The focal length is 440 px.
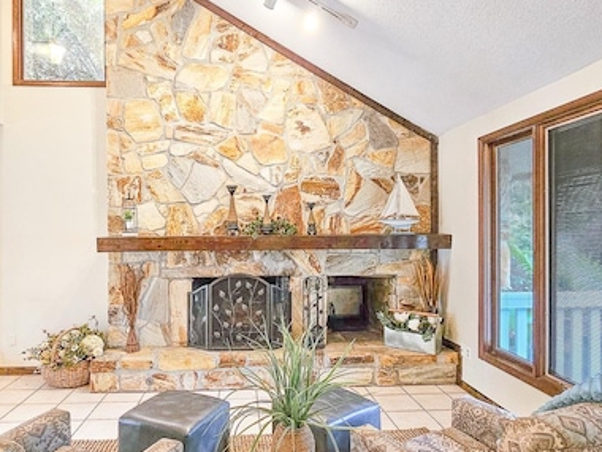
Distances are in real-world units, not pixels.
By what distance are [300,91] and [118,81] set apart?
174 centimetres

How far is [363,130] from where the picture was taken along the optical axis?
4.37 metres

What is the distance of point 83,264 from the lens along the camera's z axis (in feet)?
13.4

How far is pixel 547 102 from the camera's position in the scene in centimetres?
294

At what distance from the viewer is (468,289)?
152 inches

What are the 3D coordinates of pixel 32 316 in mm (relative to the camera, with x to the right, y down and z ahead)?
(-2558, 858, 3970)

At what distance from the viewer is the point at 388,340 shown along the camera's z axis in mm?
4205

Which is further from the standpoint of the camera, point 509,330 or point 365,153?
point 365,153

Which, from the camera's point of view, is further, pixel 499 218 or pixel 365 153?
pixel 365 153

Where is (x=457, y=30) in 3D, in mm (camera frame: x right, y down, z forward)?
(935, -1186, 2795)

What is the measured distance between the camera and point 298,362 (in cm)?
132

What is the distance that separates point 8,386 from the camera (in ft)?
12.0

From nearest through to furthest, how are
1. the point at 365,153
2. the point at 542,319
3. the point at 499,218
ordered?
the point at 542,319 < the point at 499,218 < the point at 365,153

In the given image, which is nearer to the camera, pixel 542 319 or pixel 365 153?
pixel 542 319

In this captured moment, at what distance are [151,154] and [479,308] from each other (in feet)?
10.4

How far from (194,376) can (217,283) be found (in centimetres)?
86

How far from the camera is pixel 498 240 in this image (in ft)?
11.8

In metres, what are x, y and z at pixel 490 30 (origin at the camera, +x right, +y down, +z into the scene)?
(1.08, -1.12, 2.66)

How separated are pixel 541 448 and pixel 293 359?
2.20 ft

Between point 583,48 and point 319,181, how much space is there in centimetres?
233

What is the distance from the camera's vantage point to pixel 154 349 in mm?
3918

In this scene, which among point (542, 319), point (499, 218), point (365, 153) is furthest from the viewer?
point (365, 153)

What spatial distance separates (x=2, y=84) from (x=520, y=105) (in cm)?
443
